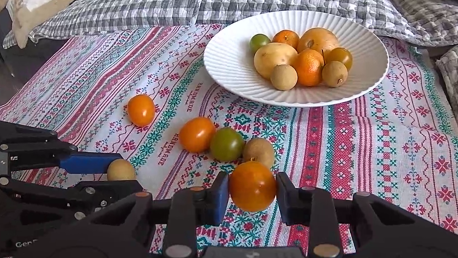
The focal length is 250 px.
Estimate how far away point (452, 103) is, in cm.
23.7
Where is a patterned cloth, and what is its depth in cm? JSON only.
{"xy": [395, 144], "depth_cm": 20.1}
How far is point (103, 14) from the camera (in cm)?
48.3
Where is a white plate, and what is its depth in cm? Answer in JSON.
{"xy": [229, 60], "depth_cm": 28.8}
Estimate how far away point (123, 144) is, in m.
0.25
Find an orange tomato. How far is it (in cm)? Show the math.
Position in the image: (196, 133)
Edges: (189, 151), (203, 117)
Span in the image = sqrt((203 - 189)^2 + (151 - 117)^2) = 37 px
Actual span ≈ 3.4 cm
Distance from the camera = focal length * actual span / span in the image = 250 * 3.4 / 37 = 23.0 cm
